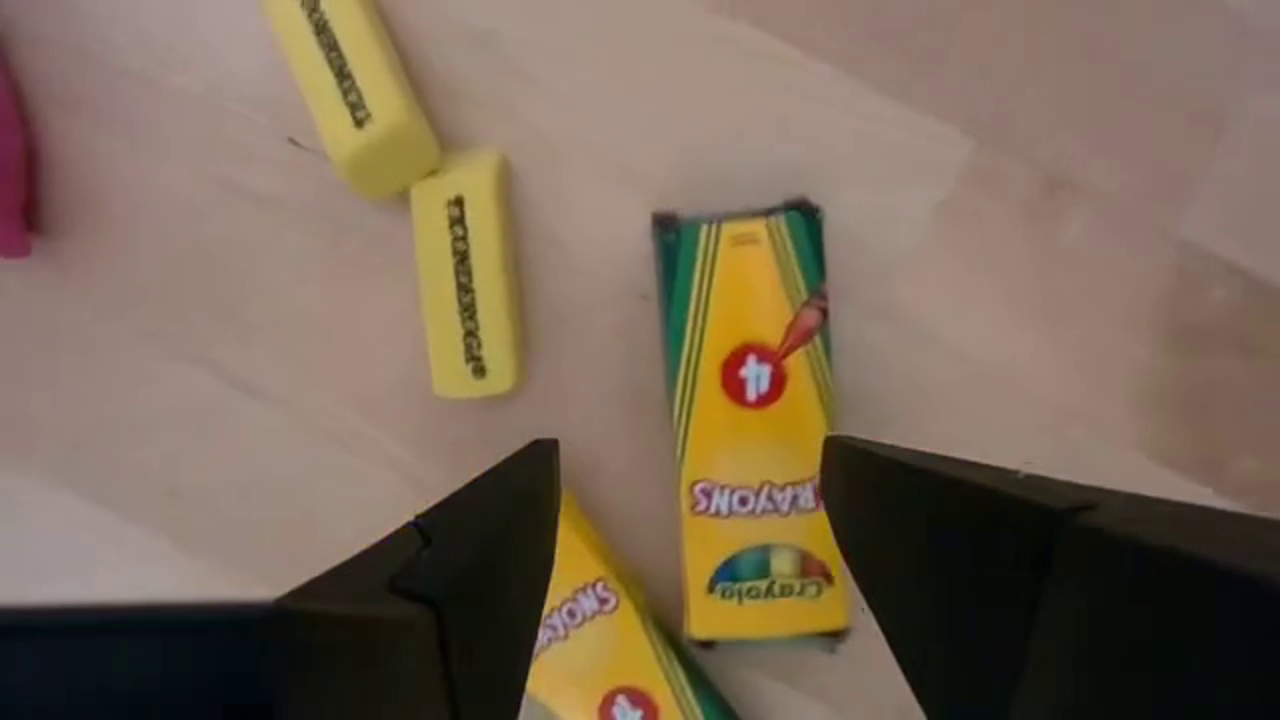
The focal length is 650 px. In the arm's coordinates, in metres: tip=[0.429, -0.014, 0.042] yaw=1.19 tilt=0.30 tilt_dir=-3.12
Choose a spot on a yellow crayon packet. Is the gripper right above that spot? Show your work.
Yellow crayon packet: at (751, 461)
Spot straight below the gripper: (707, 427)
Offset right in the image ≈ 0.009 m
Offset up in the image ≈ -0.007 m
Image right, in the arm's axes = (cos(yaw), sin(yaw)) = (cos(1.19), sin(1.19)) = (0.372, 0.928)
Image up, in the arm's axes = (-sin(yaw), cos(yaw)) = (-0.928, 0.372)
Move = offset right × image right + offset up × image up = 0.009 × (0.372, 0.928) + (-0.007) × (-0.928, 0.372) = (0.010, 0.006) m
Goal = tip + move = (0.429, -0.014) + (0.010, 0.006) = (0.439, -0.008) m
Length of the move = √(0.010² + 0.006²) = 0.012 m
Lined up (within 0.02 m)? 0.012 < 0.02, so yes
